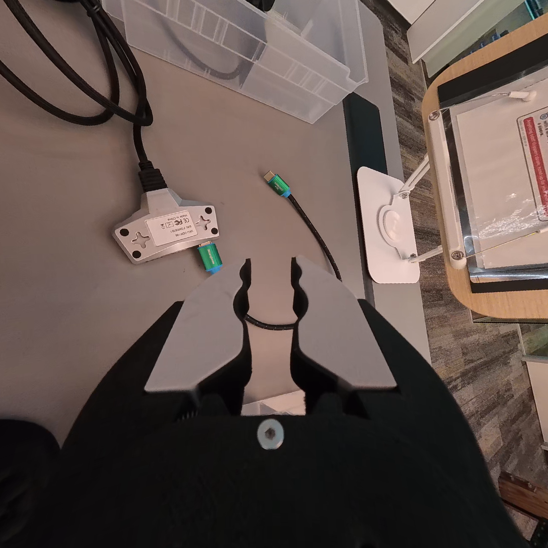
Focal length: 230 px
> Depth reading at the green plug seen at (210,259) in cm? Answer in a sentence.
The depth of the green plug seen at (210,259) is 24.5 cm.
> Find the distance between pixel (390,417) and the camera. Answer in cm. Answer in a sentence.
Pixel (390,417) is at a depth of 5.6 cm.
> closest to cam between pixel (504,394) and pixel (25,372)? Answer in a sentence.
Between pixel (504,394) and pixel (25,372), the one that comes first in depth is pixel (25,372).
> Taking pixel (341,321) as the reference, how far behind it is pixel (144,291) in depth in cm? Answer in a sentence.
The front-to-back separation from pixel (341,321) back to pixel (144,291) is 14.3 cm.
